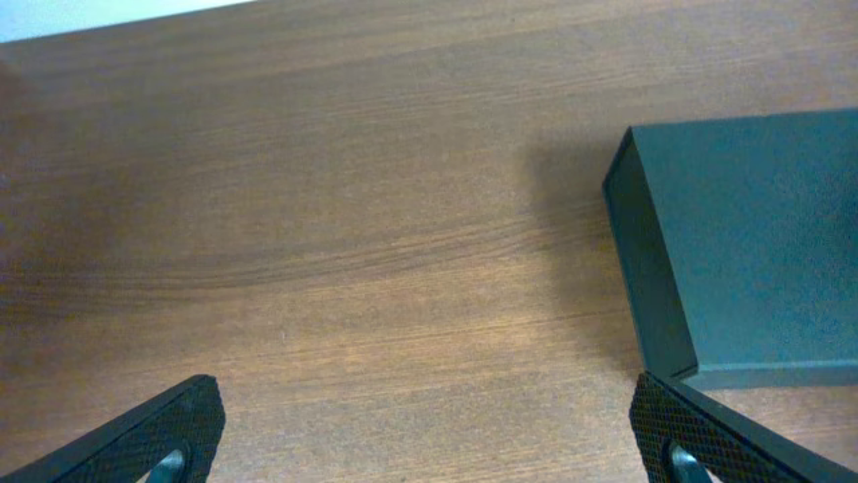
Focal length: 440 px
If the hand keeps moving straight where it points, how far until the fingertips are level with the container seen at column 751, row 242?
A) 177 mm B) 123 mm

A

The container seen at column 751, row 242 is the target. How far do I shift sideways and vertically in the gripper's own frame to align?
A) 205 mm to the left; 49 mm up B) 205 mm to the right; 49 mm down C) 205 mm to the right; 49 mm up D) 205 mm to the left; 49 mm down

B

